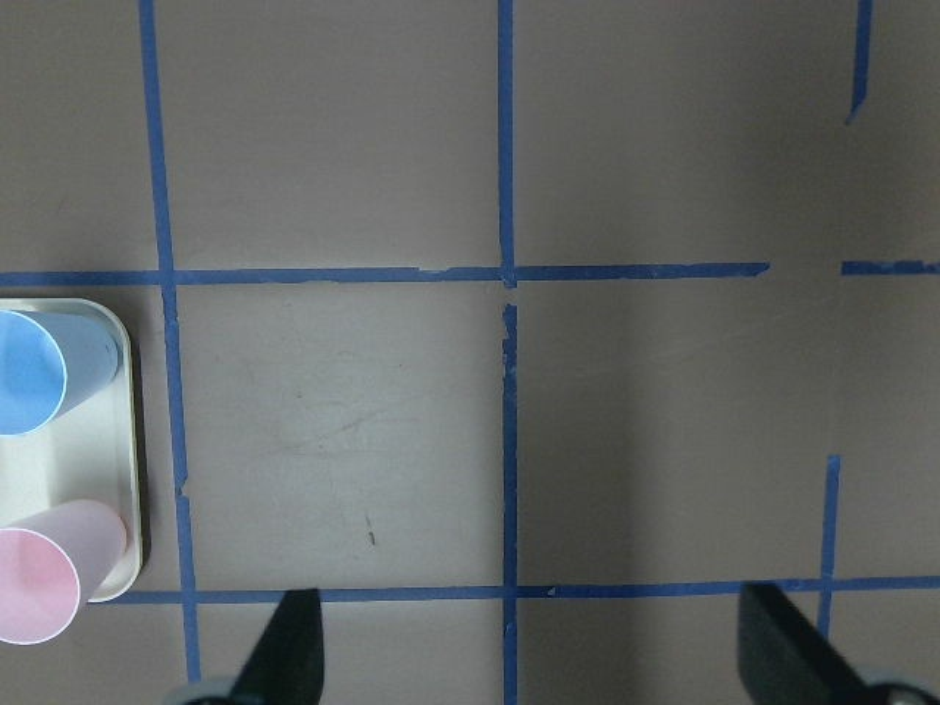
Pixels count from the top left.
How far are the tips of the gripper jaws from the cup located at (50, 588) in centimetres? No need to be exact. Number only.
44

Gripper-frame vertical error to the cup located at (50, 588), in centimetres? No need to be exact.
14 down

